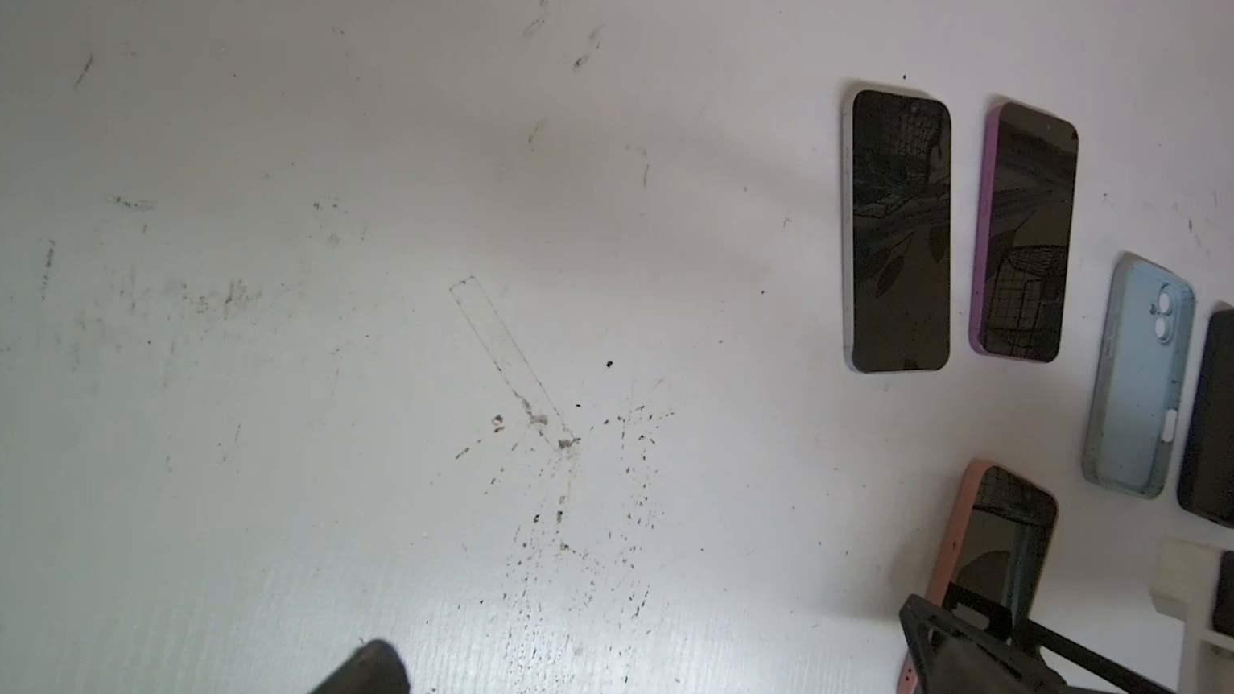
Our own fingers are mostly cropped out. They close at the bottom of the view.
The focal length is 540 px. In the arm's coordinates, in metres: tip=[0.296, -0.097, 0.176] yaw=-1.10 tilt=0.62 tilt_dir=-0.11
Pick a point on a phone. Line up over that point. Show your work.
Phone: pixel (1029, 140)
Where the gripper would land: (535, 502)
Offset right in the image ≈ 0.301 m
Offset up in the image ≈ 0.194 m
Image right, in the arm's axes = (cos(yaw), sin(yaw)) = (cos(-1.10), sin(-1.10)) = (0.454, -0.891)
Image up, in the arm's axes = (-sin(yaw), cos(yaw)) = (0.891, 0.454)
Move = offset right · image right + offset up · image up = 0.301 · (0.454, -0.891) + 0.194 · (0.891, 0.454) = (0.310, -0.180) m
Goal = tip + move = (0.296, -0.097) + (0.310, -0.180) = (0.606, -0.277) m
Distance to move = √(0.310² + (-0.180)²) = 0.358 m
Lined up before moving (within 0.02 m)? 0.358 ≥ 0.02, so no
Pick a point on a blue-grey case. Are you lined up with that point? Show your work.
Blue-grey case: pixel (1132, 429)
Where the gripper would land: (535, 502)
Offset right in the image ≈ 0.415 m
Offset up in the image ≈ 0.020 m
Image right, in the arm's axes = (cos(yaw), sin(yaw)) = (cos(-1.10), sin(-1.10)) = (0.454, -0.891)
Image up, in the arm's axes = (-sin(yaw), cos(yaw)) = (0.891, 0.454)
Move = offset right · image right + offset up · image up = 0.415 · (0.454, -0.891) + 0.020 · (0.891, 0.454) = (0.206, -0.361) m
Goal = tip + move = (0.296, -0.097) + (0.206, -0.361) = (0.502, -0.458) m
Distance to move = √(0.206² + (-0.361)²) = 0.416 m
Lined up (within 0.02 m)? 0.416 ≥ 0.02, so no
